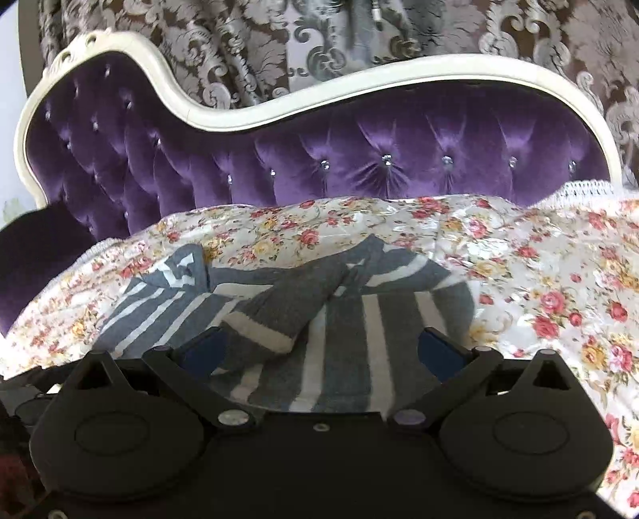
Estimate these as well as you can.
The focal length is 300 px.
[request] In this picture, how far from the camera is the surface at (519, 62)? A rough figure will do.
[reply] The camera is 27 centimeters from the surface at (519, 62).
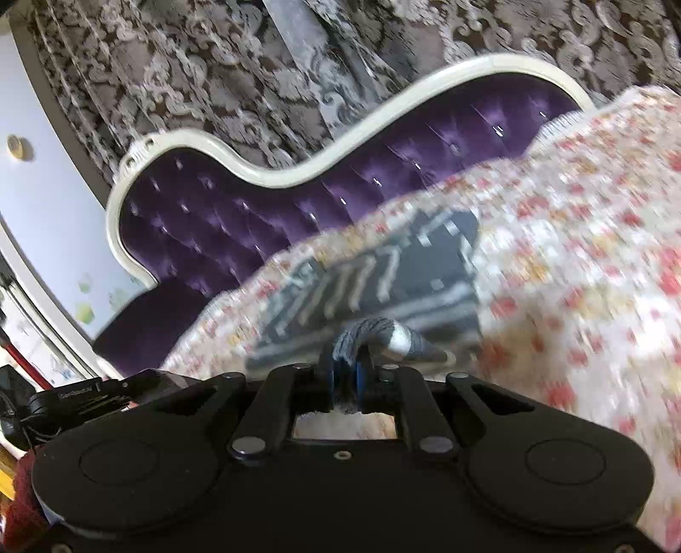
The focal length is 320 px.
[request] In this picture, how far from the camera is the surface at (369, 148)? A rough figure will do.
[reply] The camera is 60 centimeters from the surface at (369, 148).
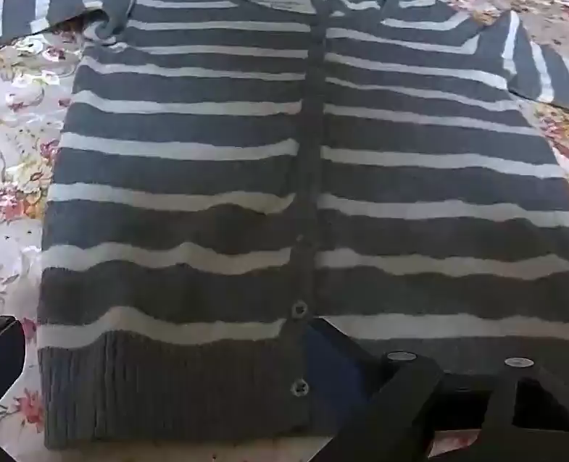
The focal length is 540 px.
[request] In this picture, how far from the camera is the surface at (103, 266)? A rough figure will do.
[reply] The camera is 23 centimeters from the surface at (103, 266).
